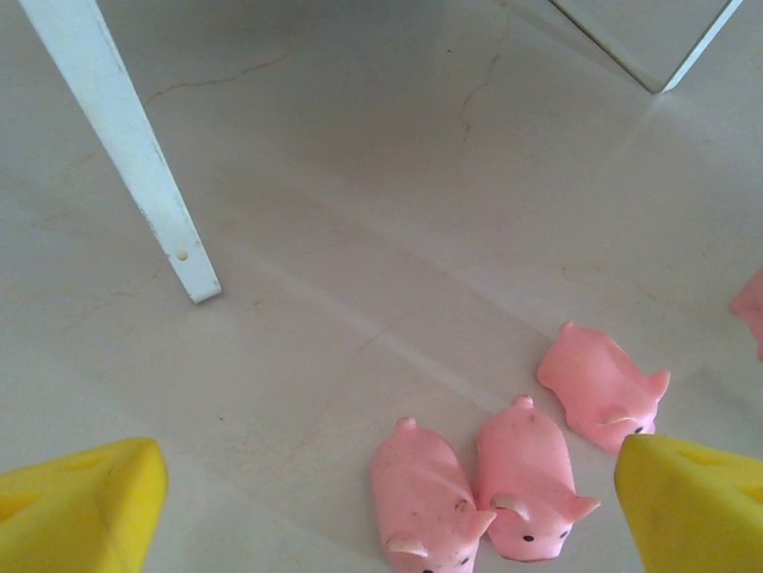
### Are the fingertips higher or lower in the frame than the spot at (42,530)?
higher

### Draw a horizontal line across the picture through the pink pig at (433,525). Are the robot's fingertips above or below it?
above

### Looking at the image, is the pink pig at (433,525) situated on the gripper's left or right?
right

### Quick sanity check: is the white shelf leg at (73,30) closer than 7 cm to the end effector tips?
no

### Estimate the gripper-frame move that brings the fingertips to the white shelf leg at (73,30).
2.3 in to the left, then 3.0 in up, then 1.2 in forward

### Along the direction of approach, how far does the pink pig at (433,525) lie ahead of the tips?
0.8 in

